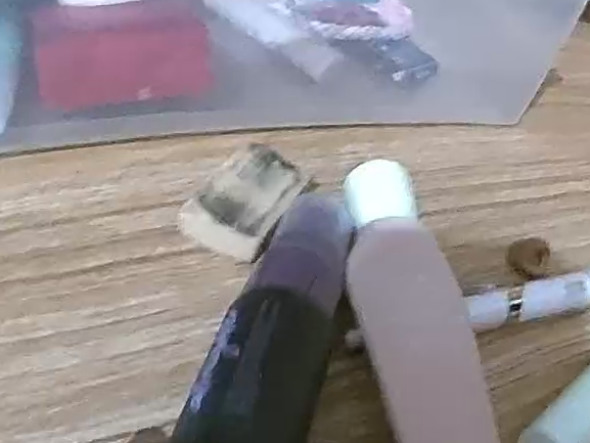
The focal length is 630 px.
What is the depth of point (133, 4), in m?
0.155
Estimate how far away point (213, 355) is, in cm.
13.1
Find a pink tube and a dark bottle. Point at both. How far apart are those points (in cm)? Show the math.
Pink tube: pixel (424, 362), depth ≈ 13.8 cm
Dark bottle: pixel (266, 352), depth ≈ 12.7 cm
Difference across the image ≈ 3.8 cm
Depth difference = 13.8 - 12.7 = 1.1 cm
Total distance = √(difference across the image² + depth difference²) = √(3.8² + 1.1²) = 4.0 cm
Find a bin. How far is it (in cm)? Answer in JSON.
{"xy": [220, 117], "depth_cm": 20.1}
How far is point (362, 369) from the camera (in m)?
0.158
